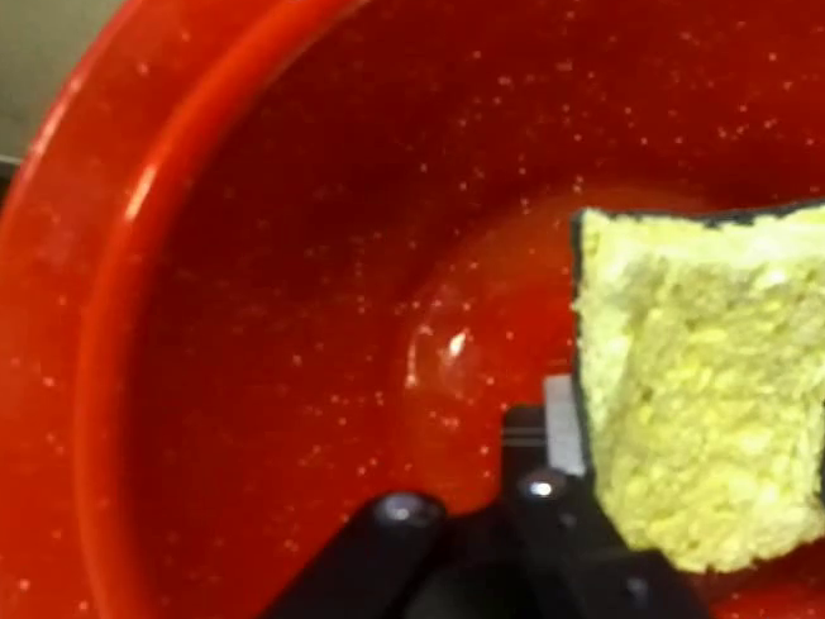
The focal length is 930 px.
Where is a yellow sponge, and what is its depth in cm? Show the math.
Location: (729, 361)
Edges: (730, 218), (747, 567)
Size in the image = sqrt((747 - 730)^2 + (567 - 218)^2) = 349 px
Real size: about 6.4 cm
Distance = focal length * real size / size in the image = 930 * 6.4 / 349 = 17.1 cm
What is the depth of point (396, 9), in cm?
14.7
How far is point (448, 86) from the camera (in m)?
0.160
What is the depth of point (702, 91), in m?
0.167
